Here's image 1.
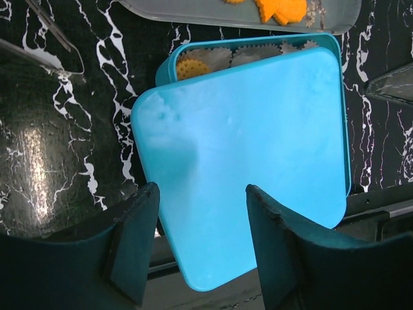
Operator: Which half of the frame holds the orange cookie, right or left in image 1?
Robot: right
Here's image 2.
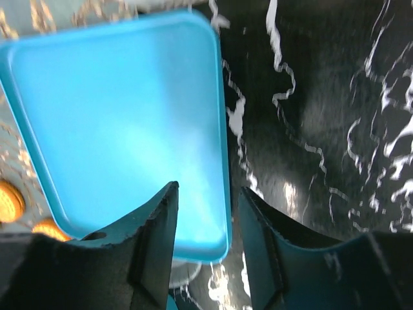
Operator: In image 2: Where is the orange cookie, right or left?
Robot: left
